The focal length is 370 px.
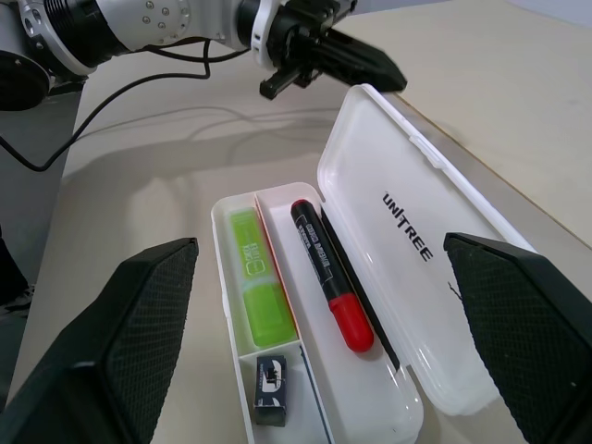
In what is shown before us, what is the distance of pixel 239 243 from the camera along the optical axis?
10.18 inches

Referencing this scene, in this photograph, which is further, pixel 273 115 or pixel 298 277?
pixel 273 115

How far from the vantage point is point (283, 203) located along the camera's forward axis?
0.988 ft

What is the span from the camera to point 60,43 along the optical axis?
25.8 centimetres

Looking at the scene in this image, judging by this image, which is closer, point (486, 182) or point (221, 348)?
point (221, 348)

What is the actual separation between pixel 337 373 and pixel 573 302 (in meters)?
0.159

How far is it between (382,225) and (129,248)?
0.610 ft

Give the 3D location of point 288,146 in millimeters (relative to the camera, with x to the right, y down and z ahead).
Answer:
(-3, -74, 357)

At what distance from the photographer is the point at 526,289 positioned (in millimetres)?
68

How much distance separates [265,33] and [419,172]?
0.495ft

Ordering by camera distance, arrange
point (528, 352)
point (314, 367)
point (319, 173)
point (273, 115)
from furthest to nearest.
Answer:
point (273, 115), point (319, 173), point (314, 367), point (528, 352)

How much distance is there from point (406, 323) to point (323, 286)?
0.182ft

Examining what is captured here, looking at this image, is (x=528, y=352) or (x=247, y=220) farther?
(x=247, y=220)

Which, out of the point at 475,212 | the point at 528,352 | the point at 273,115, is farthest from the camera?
the point at 273,115

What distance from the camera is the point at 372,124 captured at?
8.83 inches

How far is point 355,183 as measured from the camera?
0.813ft

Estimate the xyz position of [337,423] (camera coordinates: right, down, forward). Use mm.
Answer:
(23, 103, 185)

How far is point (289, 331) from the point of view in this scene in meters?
0.212

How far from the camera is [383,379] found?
7.89 inches

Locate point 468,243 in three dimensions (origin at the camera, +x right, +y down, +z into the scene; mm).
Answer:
(45, 5, 92)

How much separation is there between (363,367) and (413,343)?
0.031 meters

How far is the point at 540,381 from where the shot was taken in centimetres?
6.4

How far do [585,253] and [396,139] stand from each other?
0.177m
